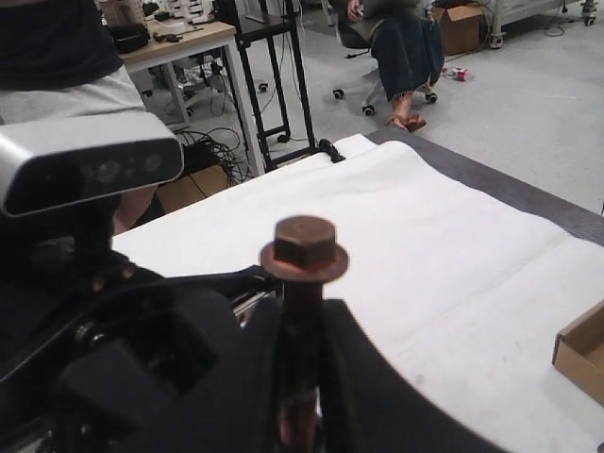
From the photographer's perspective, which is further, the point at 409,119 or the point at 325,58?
the point at 325,58

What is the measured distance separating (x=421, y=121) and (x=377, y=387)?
2.493m

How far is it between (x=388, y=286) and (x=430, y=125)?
2112mm

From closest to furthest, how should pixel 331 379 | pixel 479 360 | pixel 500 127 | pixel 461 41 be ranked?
pixel 331 379 < pixel 479 360 < pixel 500 127 < pixel 461 41

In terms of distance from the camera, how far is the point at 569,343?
38.8cm

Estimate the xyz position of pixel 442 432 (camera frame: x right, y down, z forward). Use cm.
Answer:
(1.9, 3.1, 6.5)

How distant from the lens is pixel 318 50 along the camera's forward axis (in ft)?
12.829

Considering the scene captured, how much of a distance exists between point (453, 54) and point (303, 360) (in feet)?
11.727

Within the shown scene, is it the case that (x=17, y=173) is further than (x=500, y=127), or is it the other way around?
(x=500, y=127)

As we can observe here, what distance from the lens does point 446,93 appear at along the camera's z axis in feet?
9.097

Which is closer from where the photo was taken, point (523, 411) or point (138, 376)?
point (138, 376)

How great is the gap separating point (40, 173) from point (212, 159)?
1966 mm

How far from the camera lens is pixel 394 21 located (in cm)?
229.6

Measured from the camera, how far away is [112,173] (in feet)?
0.592

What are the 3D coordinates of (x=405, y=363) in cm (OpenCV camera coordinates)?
(9.7, 14.8, 43.6)

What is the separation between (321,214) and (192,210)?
20.6cm

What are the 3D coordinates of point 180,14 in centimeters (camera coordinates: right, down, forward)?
(-49.0, -77.7, 188.9)

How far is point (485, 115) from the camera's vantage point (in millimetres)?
2466

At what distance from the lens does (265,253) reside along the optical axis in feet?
0.347

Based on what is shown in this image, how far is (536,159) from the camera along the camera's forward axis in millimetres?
2047

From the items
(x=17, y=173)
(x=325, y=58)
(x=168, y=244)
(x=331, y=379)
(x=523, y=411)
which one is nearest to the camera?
(x=331, y=379)

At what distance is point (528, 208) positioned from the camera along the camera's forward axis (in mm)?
601

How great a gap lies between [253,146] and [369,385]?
2.077m
